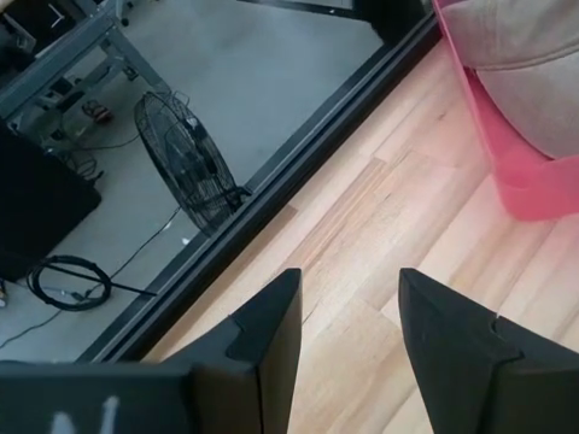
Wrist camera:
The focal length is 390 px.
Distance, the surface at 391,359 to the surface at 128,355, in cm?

21.2 cm

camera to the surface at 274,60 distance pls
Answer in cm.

218.5 cm

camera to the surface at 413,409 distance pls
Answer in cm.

21.8 cm

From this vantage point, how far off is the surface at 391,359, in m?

0.239 m

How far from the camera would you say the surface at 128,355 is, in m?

0.323 m

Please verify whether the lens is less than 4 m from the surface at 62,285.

yes

